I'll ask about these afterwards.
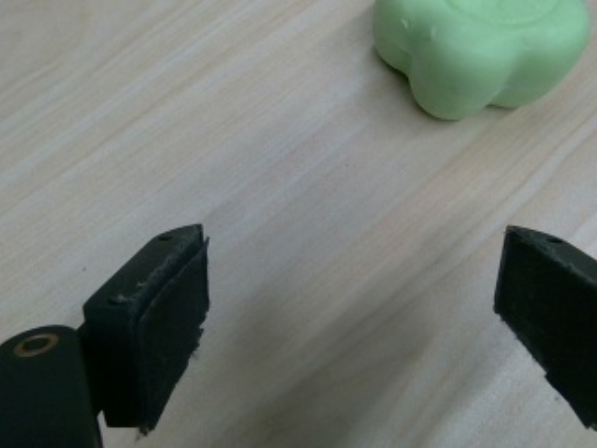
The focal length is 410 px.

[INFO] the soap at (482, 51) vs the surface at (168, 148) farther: surface at (168, 148)
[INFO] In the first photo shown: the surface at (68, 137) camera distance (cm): 14.5
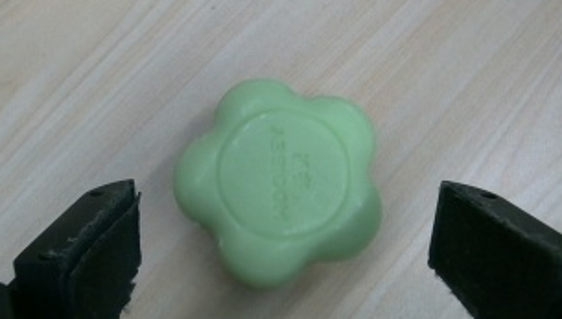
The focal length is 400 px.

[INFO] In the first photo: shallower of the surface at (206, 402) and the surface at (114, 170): surface at (206, 402)
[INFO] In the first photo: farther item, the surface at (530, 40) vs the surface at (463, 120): surface at (463, 120)
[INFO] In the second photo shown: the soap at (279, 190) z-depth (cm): 11.4
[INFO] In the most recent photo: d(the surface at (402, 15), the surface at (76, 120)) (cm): 13.7
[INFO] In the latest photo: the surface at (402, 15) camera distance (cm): 16.9
